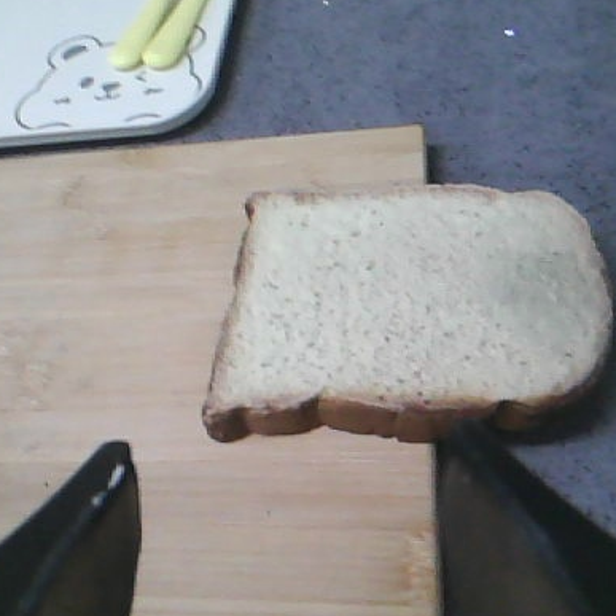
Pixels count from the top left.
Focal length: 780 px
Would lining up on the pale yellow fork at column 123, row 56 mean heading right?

No.

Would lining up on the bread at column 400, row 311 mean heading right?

Yes.

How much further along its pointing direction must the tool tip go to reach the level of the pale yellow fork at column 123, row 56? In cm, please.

39.0

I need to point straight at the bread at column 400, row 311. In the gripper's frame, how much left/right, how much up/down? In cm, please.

3.9 to the right; 3.9 down

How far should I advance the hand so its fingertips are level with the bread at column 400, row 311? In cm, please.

16.0

